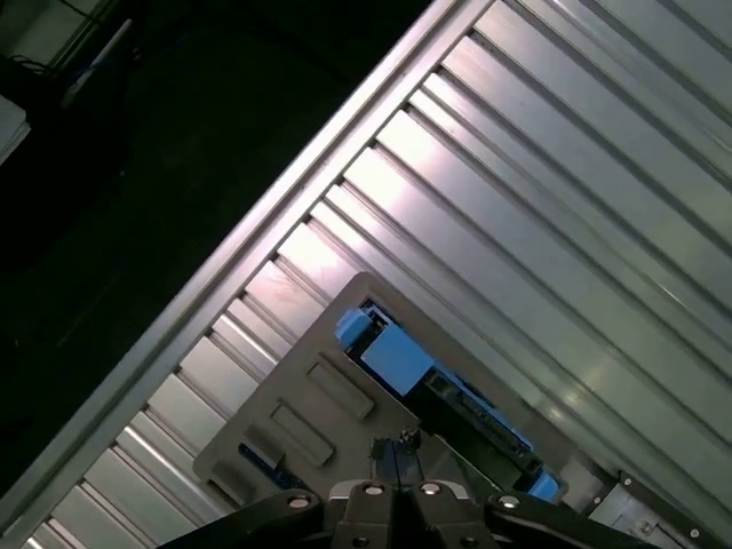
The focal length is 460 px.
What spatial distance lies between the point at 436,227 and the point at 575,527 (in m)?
0.271

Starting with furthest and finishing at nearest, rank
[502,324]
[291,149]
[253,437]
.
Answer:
[291,149]
[502,324]
[253,437]

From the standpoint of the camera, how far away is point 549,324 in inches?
13.93

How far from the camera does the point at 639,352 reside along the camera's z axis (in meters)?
0.351

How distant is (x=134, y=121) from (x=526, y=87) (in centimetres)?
113.9

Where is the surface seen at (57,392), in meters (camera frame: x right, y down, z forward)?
(-0.805, 0.294, 1.177)

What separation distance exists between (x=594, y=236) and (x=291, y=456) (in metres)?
0.291

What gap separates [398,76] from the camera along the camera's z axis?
1.189ft

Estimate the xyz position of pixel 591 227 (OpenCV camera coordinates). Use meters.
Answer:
(0.179, -0.042, 0.354)

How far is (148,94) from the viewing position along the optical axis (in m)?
1.187

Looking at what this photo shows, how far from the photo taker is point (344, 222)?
1.182 ft

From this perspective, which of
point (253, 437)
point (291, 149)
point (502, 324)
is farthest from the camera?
point (291, 149)

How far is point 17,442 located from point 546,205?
1.418 m

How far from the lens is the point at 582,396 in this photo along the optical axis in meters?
0.352

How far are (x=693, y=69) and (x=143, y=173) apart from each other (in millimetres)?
1185

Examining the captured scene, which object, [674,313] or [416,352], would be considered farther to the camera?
[674,313]

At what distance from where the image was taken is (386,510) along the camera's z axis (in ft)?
0.349

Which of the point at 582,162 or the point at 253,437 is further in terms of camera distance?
the point at 582,162

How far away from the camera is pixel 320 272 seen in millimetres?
359

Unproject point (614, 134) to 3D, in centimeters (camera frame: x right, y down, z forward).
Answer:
(19.8, -11.6, 35.5)

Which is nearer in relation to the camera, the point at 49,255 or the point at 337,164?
the point at 337,164

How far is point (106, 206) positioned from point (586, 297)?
120.4 cm

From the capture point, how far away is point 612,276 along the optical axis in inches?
13.91
